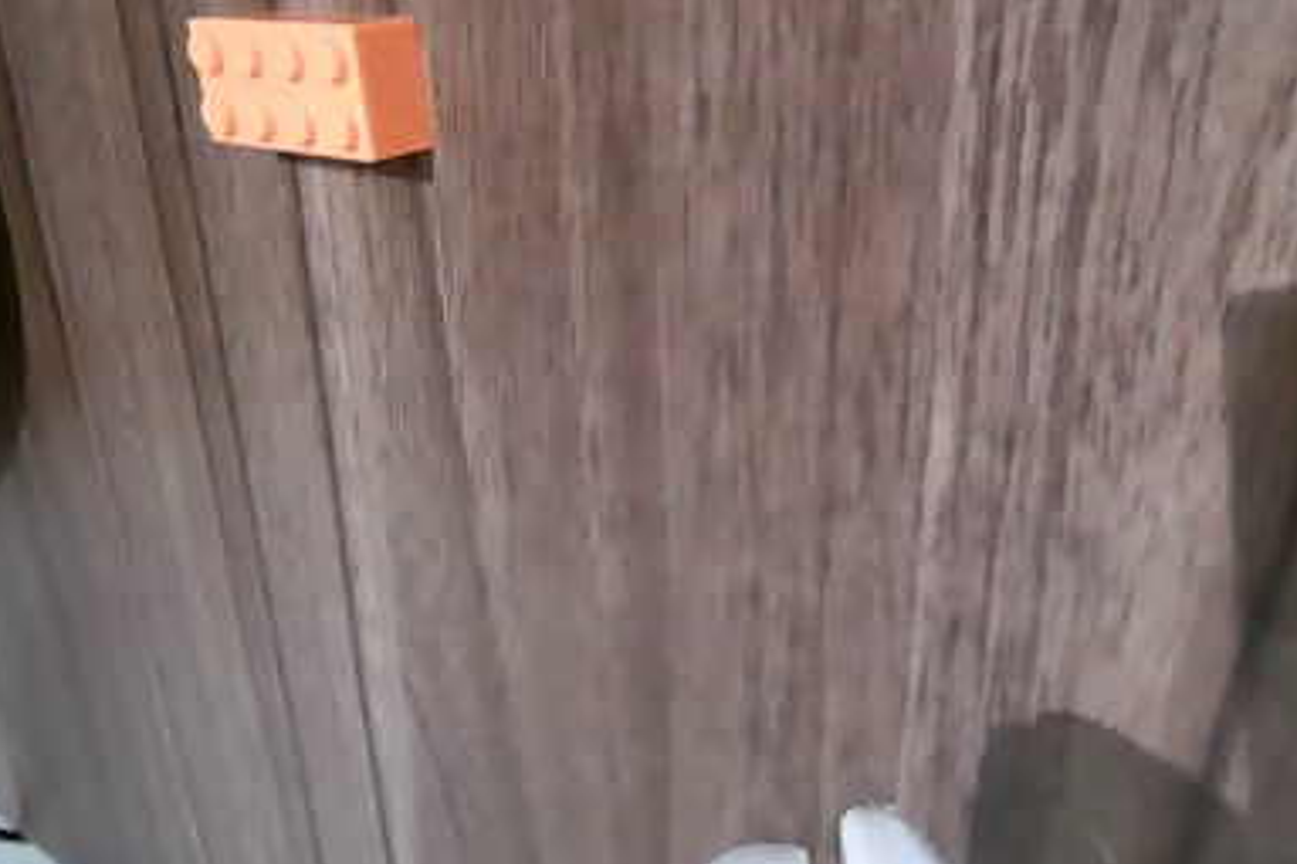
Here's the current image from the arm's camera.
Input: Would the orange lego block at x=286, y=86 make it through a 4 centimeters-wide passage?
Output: Yes.
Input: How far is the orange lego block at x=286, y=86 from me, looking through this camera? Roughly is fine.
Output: Approximately 15 centimeters.
